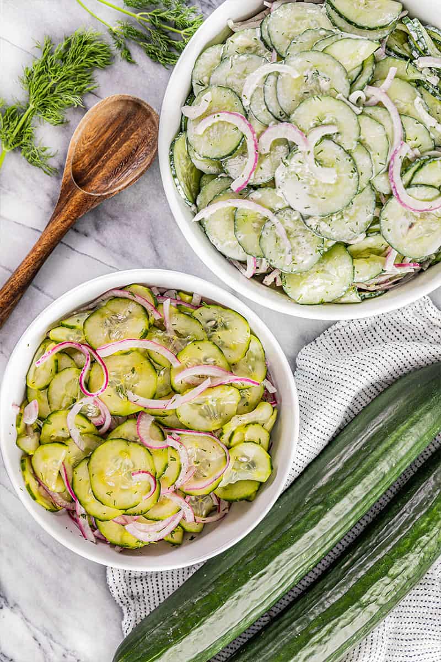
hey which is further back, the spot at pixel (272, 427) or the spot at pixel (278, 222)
the spot at pixel (272, 427)

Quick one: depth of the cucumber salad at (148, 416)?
approximately 0.597 meters

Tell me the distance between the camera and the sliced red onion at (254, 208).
approximately 0.557 meters

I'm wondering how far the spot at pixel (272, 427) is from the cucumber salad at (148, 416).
approximately 0.095 meters

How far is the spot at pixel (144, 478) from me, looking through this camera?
approximately 0.577 meters

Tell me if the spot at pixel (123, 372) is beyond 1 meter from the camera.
no

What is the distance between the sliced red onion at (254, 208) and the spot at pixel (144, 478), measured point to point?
approximately 0.175 meters

